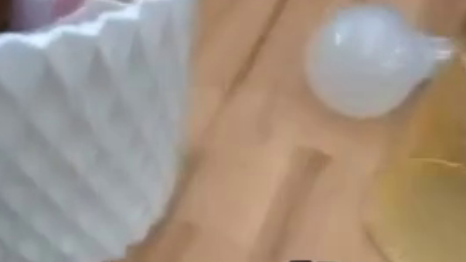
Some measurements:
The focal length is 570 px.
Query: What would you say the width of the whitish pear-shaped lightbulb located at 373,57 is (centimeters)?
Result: 6.1 centimeters
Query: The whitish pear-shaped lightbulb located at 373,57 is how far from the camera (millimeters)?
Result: 294 millimeters
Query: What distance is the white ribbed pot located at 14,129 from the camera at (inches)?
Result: 6.0 inches
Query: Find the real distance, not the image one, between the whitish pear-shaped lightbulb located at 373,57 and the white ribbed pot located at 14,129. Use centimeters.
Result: 19.8 centimeters
